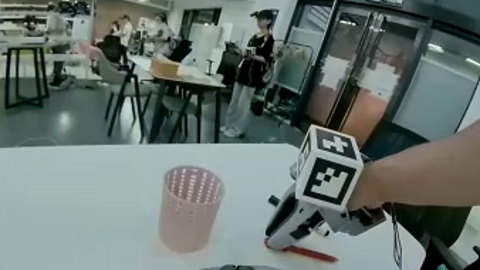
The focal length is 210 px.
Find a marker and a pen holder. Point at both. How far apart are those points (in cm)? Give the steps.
Marker: at (317, 255), depth ≈ 35.4 cm
Pen holder: at (192, 209), depth ≈ 25.3 cm
Offset across the image ≈ 22.8 cm
Depth offset = 35.4 - 25.3 = 10.1 cm
Distance = √(offset across the image² + depth offset²) = √(22.8² + 10.1²) = 24.9 cm
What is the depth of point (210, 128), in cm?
286.0
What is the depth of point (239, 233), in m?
0.36
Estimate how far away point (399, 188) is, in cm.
22.8
